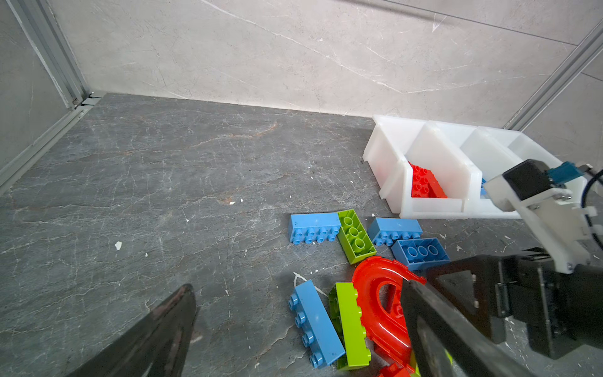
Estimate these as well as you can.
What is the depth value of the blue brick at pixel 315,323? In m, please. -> 0.192 meters
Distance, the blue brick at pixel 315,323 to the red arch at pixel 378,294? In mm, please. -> 84 millimeters
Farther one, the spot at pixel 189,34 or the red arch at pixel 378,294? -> The spot at pixel 189,34
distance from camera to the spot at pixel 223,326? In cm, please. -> 20.4 centimeters
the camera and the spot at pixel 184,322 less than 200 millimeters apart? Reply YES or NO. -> YES
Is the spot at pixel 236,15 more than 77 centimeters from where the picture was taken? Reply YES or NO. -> NO
